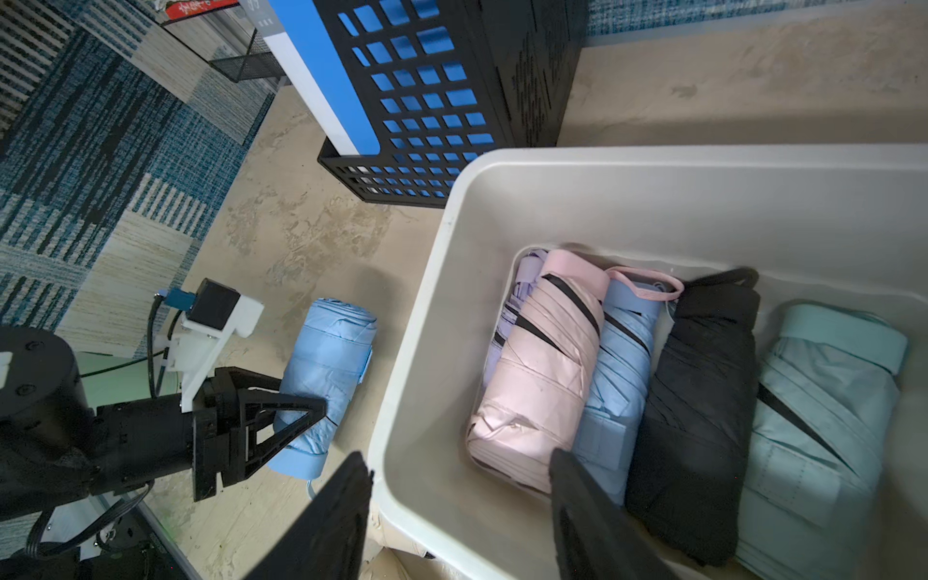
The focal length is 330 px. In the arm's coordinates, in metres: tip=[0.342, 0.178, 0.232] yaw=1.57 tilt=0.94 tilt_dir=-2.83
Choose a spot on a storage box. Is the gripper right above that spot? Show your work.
Storage box: pixel (652, 166)
Spot straight below the gripper: (538, 457)
Gap right in the picture ≈ 0.083 m
Gap up in the picture ≈ 0.139 m
Picture right, in the arm's axes = (cos(yaw), sin(yaw)) = (cos(1.57), sin(1.57)) = (0.001, 1.000)
Picture up, in the arm's axes = (-sin(yaw), cos(yaw)) = (-1.000, 0.001)
Move = gap right × picture right + gap up × picture up = 0.083 × (0.001, 1.000) + 0.139 × (-1.000, 0.001) = (-0.139, 0.083) m
Goal = tip + move = (0.342, 0.178) + (-0.139, 0.083) = (0.203, 0.261) m
Length of the move = √((-0.139)² + 0.083²) = 0.162 m
Lined up (within 0.02 m)? 0.162 ≥ 0.02, so no
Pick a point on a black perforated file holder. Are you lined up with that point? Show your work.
Black perforated file holder: pixel (452, 99)
Spot straight below the gripper: (538, 457)
Gap right in the picture ≈ -0.031 m
Gap up in the picture ≈ 0.223 m
Picture right, in the arm's axes = (cos(yaw), sin(yaw)) = (cos(1.57), sin(1.57)) = (0.001, 1.000)
Picture up, in the arm's axes = (-sin(yaw), cos(yaw)) = (-1.000, 0.001)
Move = gap right × picture right + gap up × picture up = -0.031 × (0.001, 1.000) + 0.223 × (-1.000, 0.001) = (-0.223, -0.031) m
Goal = tip + move = (0.342, 0.178) + (-0.223, -0.031) = (0.119, 0.147) m
Length of the move = √((-0.223)² + (-0.031)²) = 0.225 m
Lined up (within 0.02 m)? 0.225 ≥ 0.02, so no
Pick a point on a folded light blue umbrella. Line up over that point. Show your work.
Folded light blue umbrella: pixel (327, 361)
Spot straight below the gripper: (538, 457)
Gap right in the picture ≈ -0.199 m
Gap up in the picture ≈ 0.072 m
Picture right, in the arm's axes = (cos(yaw), sin(yaw)) = (cos(1.57), sin(1.57)) = (0.001, 1.000)
Picture up, in the arm's axes = (-sin(yaw), cos(yaw)) = (-1.000, 0.001)
Move = gap right × picture right + gap up × picture up = -0.199 × (0.001, 1.000) + 0.072 × (-1.000, 0.001) = (-0.072, -0.199) m
Goal = tip + move = (0.342, 0.178) + (-0.072, -0.199) = (0.270, -0.021) m
Length of the move = √((-0.072)² + (-0.199)²) = 0.212 m
Lined up to begin with (within 0.02 m)? 0.212 ≥ 0.02, so no
